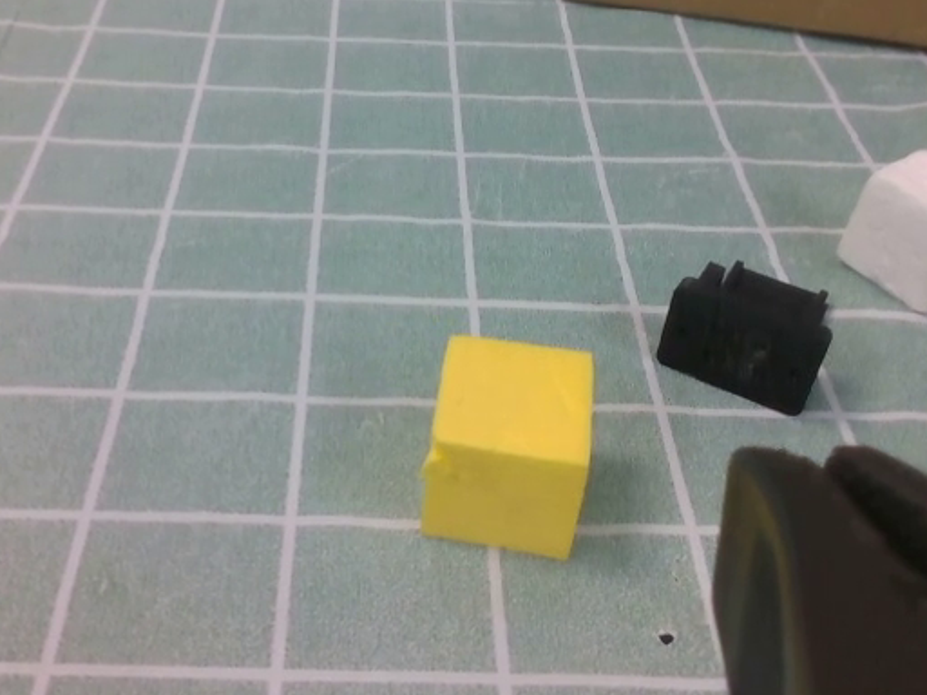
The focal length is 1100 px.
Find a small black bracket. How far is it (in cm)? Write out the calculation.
Position in the image: (745, 339)
Edges: (724, 390), (767, 276)
Size in pixels = √((767 - 724)² + (390 - 276)²) = 122 px
Real size ≈ 3.3 cm
Distance from the camera = focal length · real size / size in pixels = 1100 · 3.3 / 122 = 29.8 cm
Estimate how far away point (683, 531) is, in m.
0.266
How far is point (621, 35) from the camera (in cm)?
45.8
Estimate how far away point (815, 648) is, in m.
0.071
